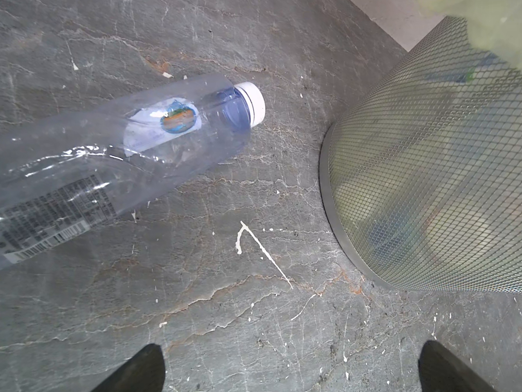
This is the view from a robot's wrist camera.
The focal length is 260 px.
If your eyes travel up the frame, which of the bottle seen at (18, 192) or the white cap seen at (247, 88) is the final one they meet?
The white cap
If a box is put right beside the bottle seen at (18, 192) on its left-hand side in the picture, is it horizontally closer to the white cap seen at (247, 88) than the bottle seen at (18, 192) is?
No
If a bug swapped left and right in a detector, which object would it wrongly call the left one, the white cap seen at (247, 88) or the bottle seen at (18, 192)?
The white cap
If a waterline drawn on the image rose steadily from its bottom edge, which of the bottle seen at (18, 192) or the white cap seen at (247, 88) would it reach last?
The white cap
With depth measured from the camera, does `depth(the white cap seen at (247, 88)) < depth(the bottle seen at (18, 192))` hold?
No
